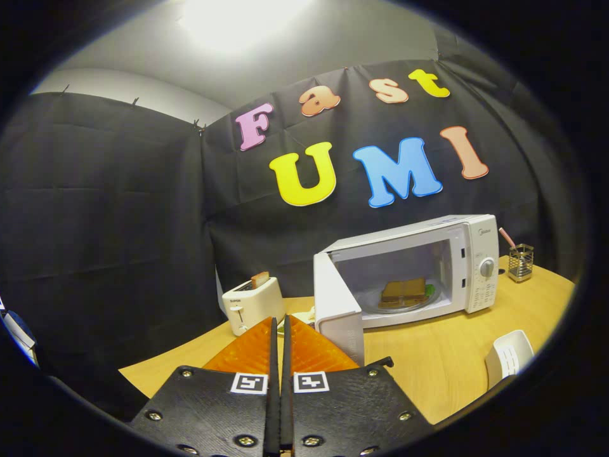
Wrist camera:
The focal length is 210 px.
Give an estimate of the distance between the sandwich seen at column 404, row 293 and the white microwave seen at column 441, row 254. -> Around 150 mm.
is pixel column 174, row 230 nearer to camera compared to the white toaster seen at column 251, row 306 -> no
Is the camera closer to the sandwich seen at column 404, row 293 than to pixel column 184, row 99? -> yes
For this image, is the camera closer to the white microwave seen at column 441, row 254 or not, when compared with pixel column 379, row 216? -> yes
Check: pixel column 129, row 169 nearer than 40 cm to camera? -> no
